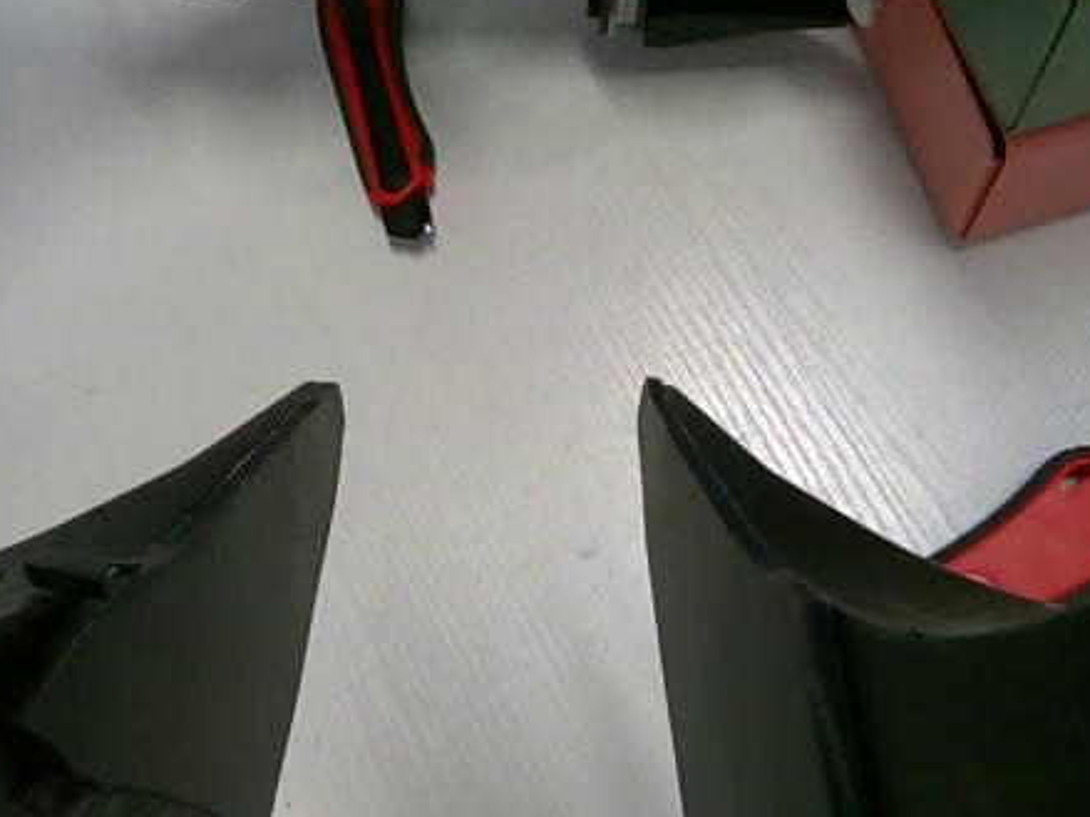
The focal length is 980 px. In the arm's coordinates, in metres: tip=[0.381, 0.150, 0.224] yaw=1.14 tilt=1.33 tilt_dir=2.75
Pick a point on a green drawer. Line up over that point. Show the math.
Green drawer: at (1061, 43)
Going straight down, the gripper lands at: (612, 600)
Error right in the image ~ 0.130 m
Error up in the image ~ 0.116 m
Image right, in the arm's axes = (cos(yaw), sin(yaw)) = (cos(1.14), sin(1.14)) = (0.418, 0.909)
Image up, in the arm's axes = (-sin(yaw), cos(yaw)) = (-0.909, 0.418)
Move = error right * image right + error up * image up = 0.130 * (0.418, 0.909) + 0.116 * (-0.909, 0.418) = (-0.051, 0.167) m
New position = tip + move = (0.381, 0.150) + (-0.051, 0.167) = (0.330, 0.317) m
Length of the move = sqrt((-0.051)**2 + 0.167**2) = 0.175 m
Lined up to begin with (within 0.02 m)? 0.175 >= 0.02, so no
